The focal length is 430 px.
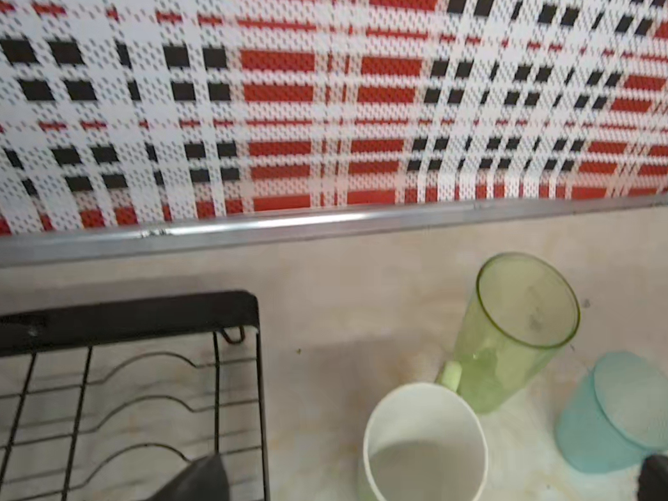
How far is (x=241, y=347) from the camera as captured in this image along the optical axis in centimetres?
41.0

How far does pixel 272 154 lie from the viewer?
0.520 meters

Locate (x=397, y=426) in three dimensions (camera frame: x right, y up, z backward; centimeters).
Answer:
(5.2, -12.9, -33.8)

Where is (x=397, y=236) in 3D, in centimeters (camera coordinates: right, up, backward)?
(8.3, 1.7, -53.0)

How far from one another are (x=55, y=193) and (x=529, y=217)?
0.557 metres

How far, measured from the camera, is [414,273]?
0.494 metres

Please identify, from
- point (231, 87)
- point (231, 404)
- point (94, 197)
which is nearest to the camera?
point (231, 404)

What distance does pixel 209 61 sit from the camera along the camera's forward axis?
16.78 inches

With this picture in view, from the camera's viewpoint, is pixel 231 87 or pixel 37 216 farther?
pixel 37 216

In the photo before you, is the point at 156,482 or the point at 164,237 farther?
the point at 164,237

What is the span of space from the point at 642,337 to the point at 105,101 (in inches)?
24.00

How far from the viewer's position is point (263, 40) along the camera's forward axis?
418 millimetres

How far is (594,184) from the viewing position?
24.62 inches

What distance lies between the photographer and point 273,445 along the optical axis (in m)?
0.370

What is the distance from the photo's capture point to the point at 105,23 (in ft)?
1.285

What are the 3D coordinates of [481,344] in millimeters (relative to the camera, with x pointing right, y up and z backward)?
(114, -68, -318)

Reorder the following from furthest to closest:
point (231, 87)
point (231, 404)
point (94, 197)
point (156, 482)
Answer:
point (94, 197)
point (231, 87)
point (231, 404)
point (156, 482)

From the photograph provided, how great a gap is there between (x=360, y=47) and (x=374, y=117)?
0.278 ft

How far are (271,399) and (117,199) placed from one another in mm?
283

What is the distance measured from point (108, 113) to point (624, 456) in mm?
527

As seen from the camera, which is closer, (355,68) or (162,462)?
(162,462)

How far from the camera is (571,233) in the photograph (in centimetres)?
55.2

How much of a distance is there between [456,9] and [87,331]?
0.416m
